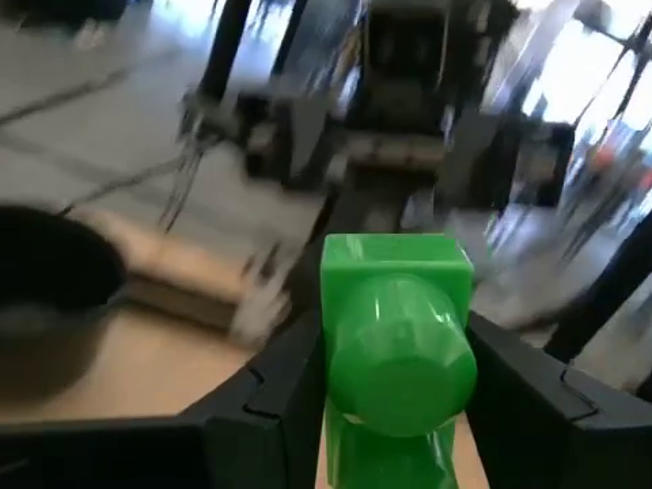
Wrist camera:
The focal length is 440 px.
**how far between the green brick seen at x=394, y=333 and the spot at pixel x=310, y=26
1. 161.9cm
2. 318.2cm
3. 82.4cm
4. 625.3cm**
3

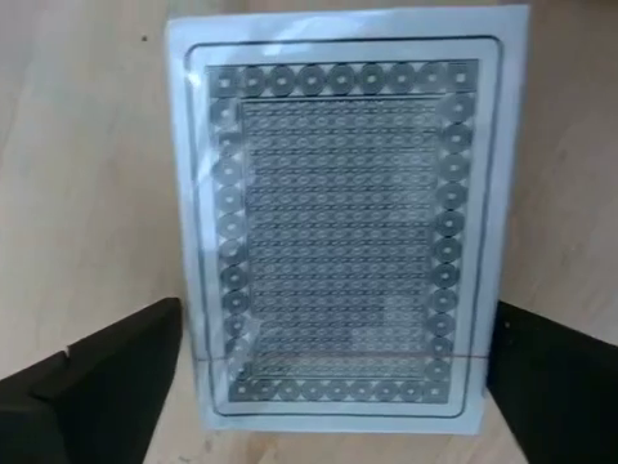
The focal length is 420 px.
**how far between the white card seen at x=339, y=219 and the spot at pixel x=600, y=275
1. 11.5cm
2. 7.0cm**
2

